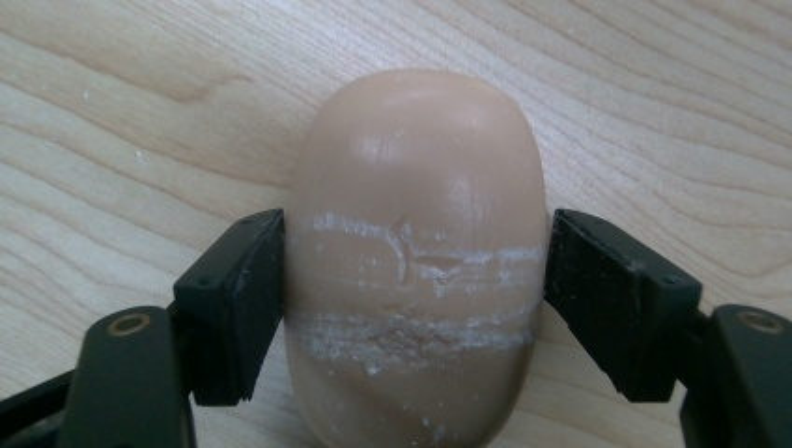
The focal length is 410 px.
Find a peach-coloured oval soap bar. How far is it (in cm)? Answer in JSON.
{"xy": [417, 219], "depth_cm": 7.1}
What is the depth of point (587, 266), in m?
0.078
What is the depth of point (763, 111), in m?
0.102
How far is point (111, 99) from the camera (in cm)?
10.3
